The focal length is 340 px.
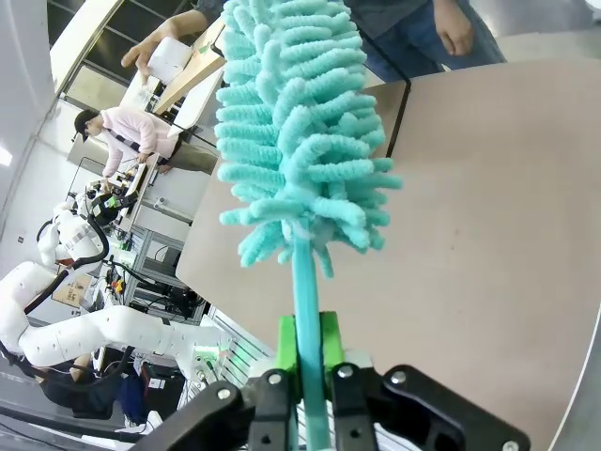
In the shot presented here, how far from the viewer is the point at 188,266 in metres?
1.398

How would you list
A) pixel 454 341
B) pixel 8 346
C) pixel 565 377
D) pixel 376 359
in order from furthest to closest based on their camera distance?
1. pixel 8 346
2. pixel 376 359
3. pixel 454 341
4. pixel 565 377

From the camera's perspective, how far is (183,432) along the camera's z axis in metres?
0.083

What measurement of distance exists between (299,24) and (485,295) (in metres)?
0.406

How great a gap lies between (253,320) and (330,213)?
806mm

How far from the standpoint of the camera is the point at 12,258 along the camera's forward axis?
4477mm

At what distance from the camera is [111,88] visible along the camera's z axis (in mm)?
4873

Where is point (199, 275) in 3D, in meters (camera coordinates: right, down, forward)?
(-0.362, 0.151, 1.268)

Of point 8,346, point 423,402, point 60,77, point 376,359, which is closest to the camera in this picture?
point 423,402

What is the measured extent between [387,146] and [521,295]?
0.414m

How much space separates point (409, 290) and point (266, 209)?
0.443 meters

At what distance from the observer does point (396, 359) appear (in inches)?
18.99

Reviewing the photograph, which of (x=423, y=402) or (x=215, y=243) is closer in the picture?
(x=423, y=402)

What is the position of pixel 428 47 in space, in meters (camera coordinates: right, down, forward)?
(0.322, -0.451, 0.691)

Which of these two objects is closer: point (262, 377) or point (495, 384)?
point (262, 377)

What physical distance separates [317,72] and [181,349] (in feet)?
3.966

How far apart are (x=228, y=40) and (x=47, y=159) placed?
6.180m

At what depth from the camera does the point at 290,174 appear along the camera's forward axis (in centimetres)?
12.2

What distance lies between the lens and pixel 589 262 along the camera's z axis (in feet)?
0.941

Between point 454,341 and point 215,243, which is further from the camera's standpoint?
point 215,243

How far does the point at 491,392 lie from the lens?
0.340m

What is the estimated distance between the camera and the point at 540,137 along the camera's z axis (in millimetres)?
381

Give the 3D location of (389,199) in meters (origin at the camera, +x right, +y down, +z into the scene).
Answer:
(0.175, -0.067, 0.614)
